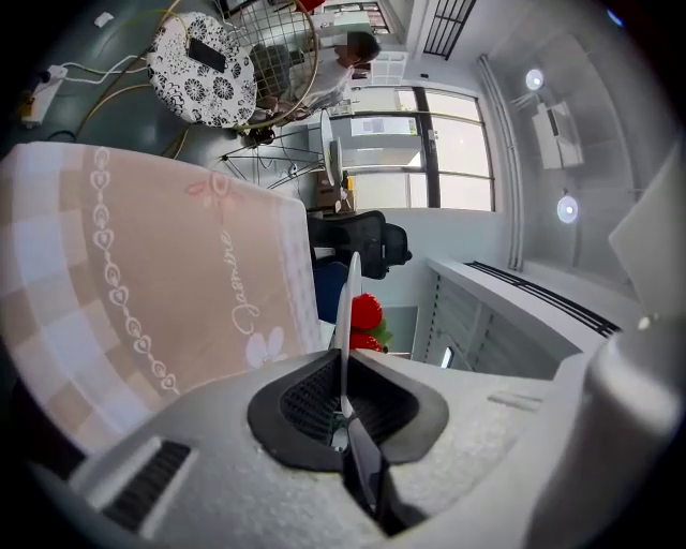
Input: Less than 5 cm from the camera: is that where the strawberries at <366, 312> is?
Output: Nope
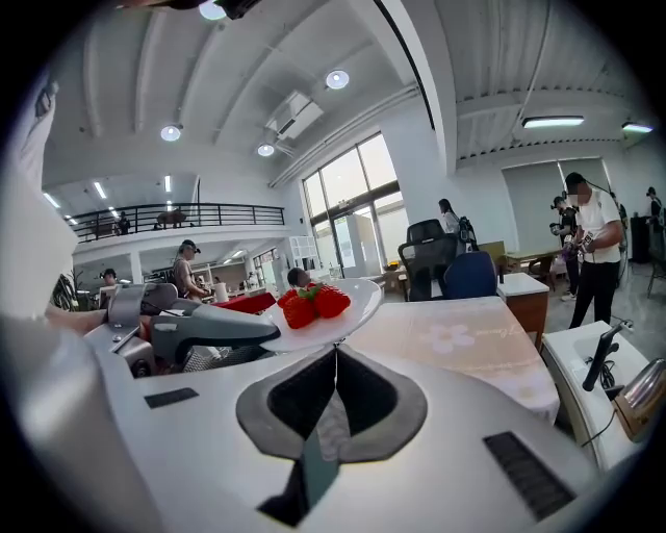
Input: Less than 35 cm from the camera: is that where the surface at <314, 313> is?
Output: Yep
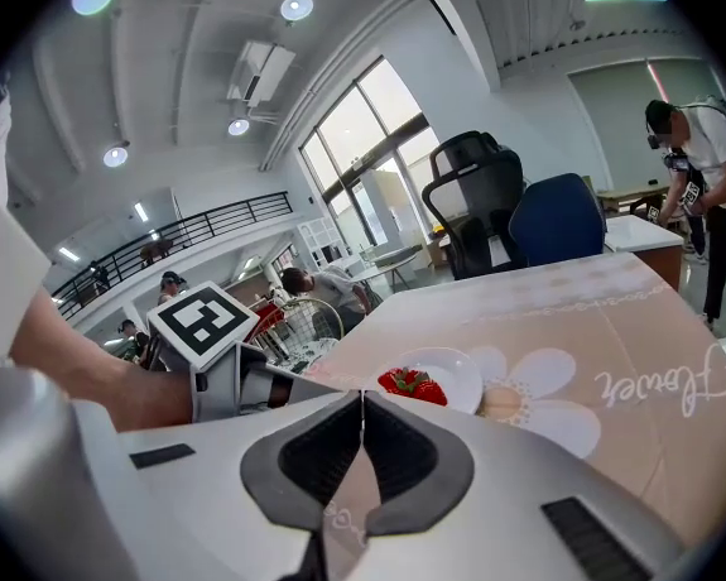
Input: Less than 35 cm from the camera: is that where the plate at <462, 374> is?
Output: Yep
